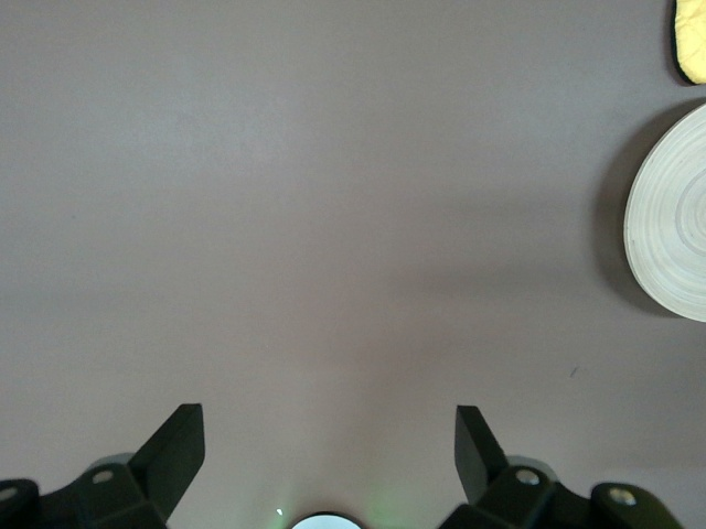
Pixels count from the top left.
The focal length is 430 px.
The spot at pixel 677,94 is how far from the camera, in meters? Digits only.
0.550
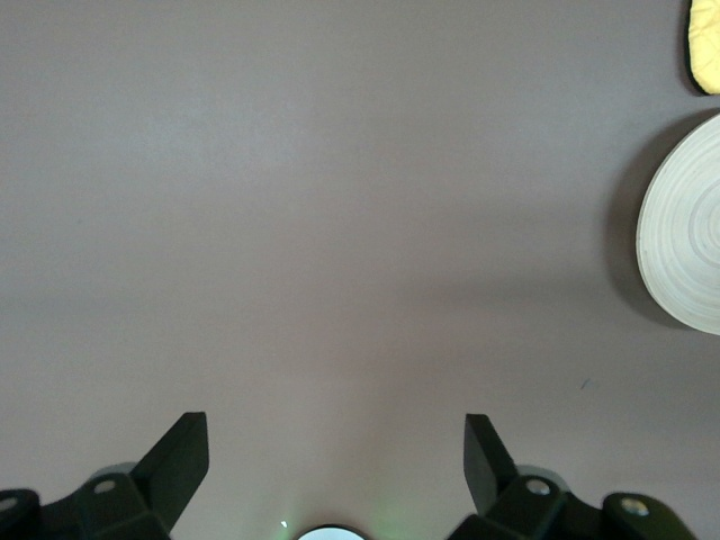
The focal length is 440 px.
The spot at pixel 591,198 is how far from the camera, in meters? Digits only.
0.584
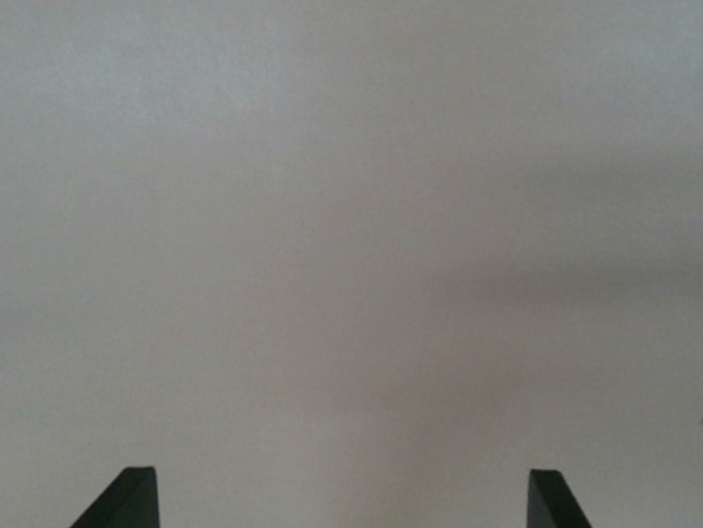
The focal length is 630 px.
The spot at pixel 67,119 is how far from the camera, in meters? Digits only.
0.584
